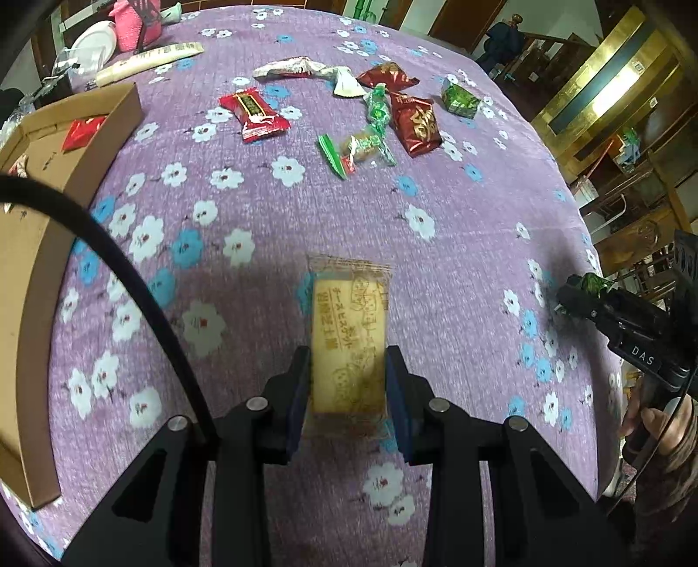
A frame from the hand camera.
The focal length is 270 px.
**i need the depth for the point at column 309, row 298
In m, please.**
about 0.135m

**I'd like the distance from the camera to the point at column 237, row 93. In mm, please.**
about 162mm

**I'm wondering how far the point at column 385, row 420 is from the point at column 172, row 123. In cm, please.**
about 25.0cm

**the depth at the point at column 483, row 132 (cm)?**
about 25.9cm

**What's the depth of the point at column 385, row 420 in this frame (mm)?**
about 116mm

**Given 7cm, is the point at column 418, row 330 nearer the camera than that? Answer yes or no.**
no

